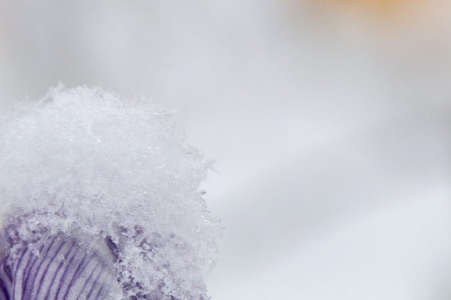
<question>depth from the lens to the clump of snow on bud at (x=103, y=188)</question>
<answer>0.192m</answer>
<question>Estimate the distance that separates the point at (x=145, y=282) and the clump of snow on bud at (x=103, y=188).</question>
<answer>0.010m</answer>
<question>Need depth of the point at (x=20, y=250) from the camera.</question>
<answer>0.193m</answer>
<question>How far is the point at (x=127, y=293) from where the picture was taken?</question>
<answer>0.192m</answer>
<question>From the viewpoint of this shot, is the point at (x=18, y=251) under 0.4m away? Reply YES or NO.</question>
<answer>YES</answer>
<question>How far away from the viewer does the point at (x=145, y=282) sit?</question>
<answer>0.191m</answer>
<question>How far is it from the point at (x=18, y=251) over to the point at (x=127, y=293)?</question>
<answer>0.011m</answer>
